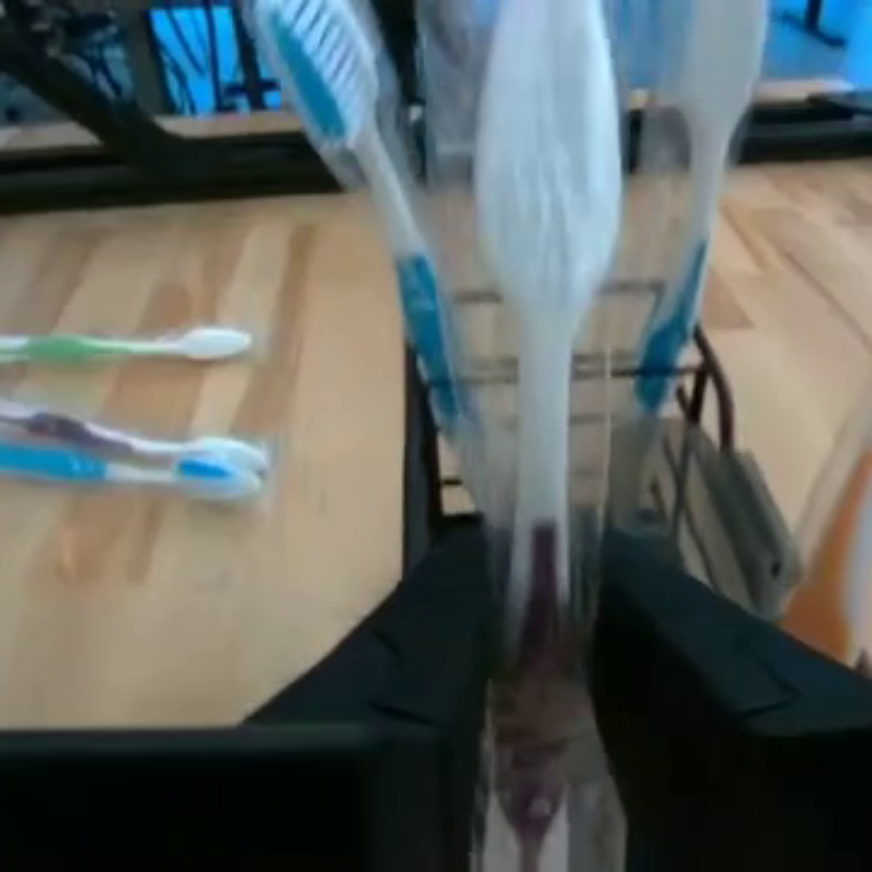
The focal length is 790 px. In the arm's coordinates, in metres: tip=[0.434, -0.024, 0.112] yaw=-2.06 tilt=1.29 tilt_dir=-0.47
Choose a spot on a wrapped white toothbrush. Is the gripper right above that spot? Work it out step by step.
Wrapped white toothbrush: at (543, 168)
Going straight down, the gripper lands at: (546, 565)
Error right in the picture ~ 0.001 m
Error up in the picture ~ 0.011 m
Picture right, in the arm's axes = (cos(yaw), sin(yaw)) = (cos(-2.06), sin(-2.06)) = (-0.470, -0.883)
Picture up, in the arm's axes = (-sin(yaw), cos(yaw)) = (0.883, -0.470)
Move = error right * picture right + error up * picture up = 0.001 * (-0.470, -0.883) + 0.011 * (0.883, -0.470) = (0.009, -0.006) m
Goal = tip + move = (0.434, -0.024) + (0.009, -0.006) = (0.443, -0.030) m
Distance to move = sqrt(0.009**2 + (-0.006)**2) = 0.011 m
Lined up (within 0.02 m)? 0.011 < 0.02, so yes
